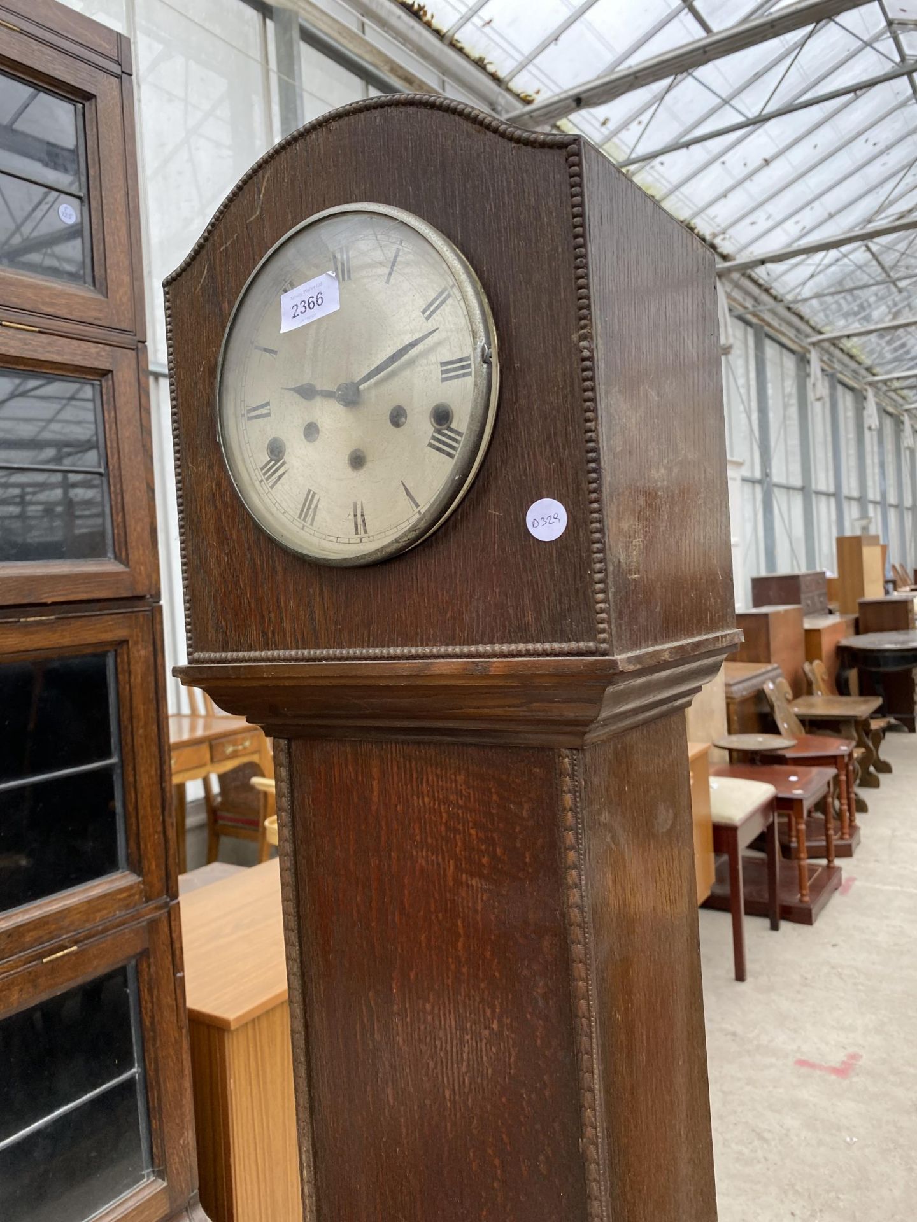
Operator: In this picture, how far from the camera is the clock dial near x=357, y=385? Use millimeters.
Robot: Approx. 1032 mm.
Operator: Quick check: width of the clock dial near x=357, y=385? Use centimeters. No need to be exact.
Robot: Approx. 23 cm.
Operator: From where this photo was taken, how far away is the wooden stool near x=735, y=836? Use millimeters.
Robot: Approx. 2556 mm.
